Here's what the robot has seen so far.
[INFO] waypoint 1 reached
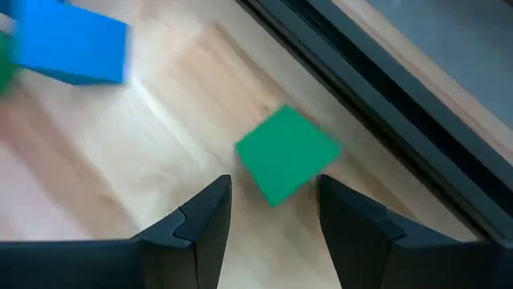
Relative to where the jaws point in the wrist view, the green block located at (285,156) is 1.5cm up.
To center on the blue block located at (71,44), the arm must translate left.
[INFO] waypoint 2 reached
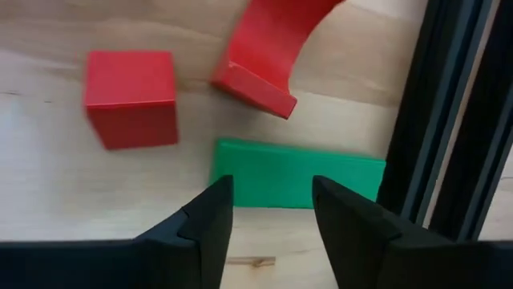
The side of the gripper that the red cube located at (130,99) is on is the left.
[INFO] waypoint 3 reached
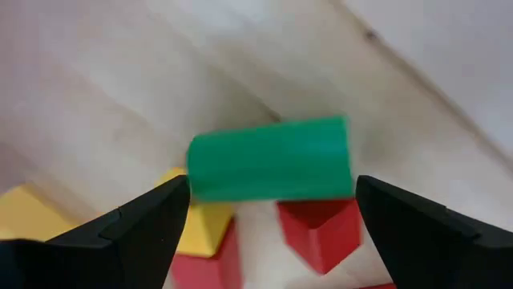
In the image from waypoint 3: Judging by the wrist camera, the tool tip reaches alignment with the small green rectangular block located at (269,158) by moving up.
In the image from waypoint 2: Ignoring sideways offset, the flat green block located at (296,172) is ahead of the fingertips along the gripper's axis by 2.7cm.
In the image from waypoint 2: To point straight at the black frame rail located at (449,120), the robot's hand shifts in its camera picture up.
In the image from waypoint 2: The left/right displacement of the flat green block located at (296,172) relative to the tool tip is 1.1cm to the right.
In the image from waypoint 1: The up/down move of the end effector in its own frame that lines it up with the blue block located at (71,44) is 5.7cm up.
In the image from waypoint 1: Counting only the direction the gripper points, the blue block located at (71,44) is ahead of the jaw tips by 2.4cm.
